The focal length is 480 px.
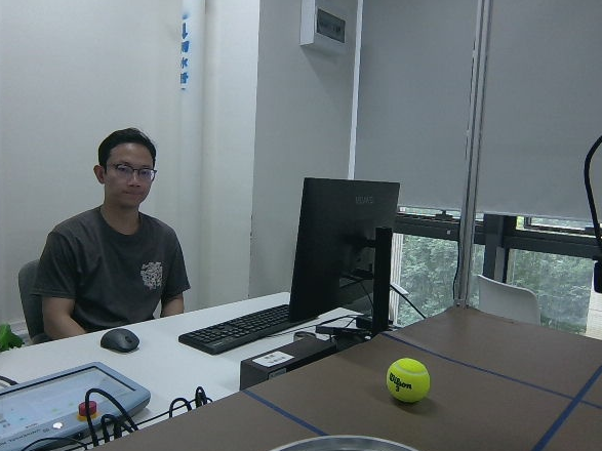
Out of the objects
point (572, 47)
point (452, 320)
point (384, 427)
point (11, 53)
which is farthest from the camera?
point (572, 47)

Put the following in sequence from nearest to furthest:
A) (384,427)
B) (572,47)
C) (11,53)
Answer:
(384,427) < (11,53) < (572,47)

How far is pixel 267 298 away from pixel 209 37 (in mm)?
1513

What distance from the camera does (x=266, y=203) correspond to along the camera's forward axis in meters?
2.45

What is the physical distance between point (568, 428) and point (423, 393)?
0.21 m

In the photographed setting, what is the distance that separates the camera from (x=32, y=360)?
3.562ft

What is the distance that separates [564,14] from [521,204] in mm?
924

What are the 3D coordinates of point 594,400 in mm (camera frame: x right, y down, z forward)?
(494, 295, 790)

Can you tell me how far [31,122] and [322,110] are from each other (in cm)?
146.8

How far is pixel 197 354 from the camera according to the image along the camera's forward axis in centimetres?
116.4

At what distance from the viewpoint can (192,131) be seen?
2476 millimetres

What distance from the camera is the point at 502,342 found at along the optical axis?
1053 mm

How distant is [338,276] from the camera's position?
45.24 inches

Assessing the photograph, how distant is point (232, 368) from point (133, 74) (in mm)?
1938

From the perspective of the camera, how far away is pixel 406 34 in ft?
8.98

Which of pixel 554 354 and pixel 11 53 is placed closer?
pixel 554 354

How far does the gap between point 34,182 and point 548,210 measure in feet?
8.08

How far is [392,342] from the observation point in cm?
101.9

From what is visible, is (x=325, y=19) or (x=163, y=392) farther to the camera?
(x=325, y=19)

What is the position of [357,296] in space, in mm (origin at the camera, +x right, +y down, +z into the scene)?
(149, 188, 1254)

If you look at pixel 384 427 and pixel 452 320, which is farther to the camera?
pixel 452 320

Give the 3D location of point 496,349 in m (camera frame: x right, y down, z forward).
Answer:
(0.420, 0.265, 1.014)

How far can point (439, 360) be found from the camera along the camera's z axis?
0.93m
